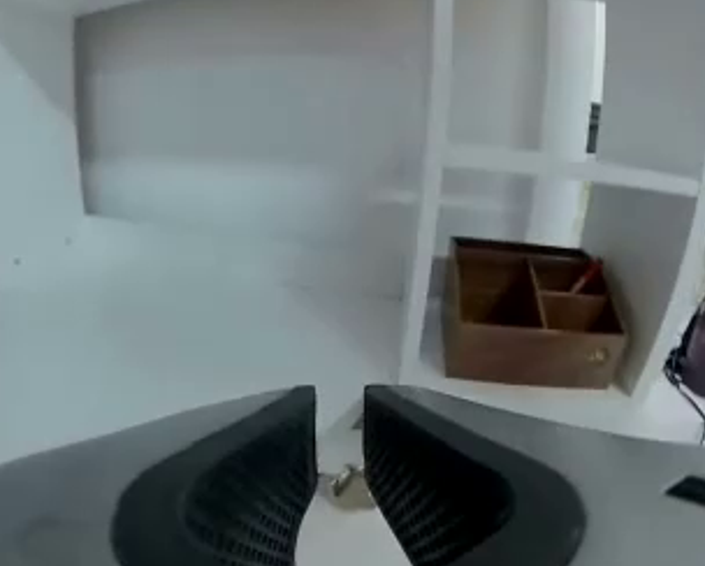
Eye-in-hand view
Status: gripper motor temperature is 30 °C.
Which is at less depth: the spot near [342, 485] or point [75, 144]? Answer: the spot near [342, 485]
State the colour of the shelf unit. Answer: The shelf unit is white.
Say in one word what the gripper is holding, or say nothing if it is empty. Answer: Nothing
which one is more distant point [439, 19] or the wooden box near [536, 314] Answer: the wooden box near [536, 314]
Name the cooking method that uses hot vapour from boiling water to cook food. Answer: Steaming
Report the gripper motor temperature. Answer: The gripper motor temperature is 30 °C.
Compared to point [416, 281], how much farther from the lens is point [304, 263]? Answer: 0.260 metres
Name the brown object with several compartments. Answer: A wooden organizer box
